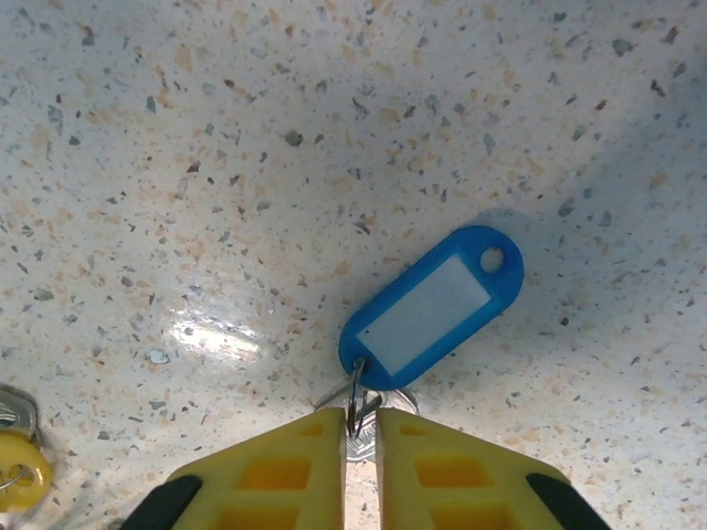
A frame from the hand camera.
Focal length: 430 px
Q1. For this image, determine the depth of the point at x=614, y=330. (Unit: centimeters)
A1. 10.5 centimeters

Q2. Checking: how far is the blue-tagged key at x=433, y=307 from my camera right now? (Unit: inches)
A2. 4.0 inches

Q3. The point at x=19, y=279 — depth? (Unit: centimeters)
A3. 10.1 centimeters

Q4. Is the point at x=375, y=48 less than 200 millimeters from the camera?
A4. Yes

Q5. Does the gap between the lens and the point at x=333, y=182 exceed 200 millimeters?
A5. No

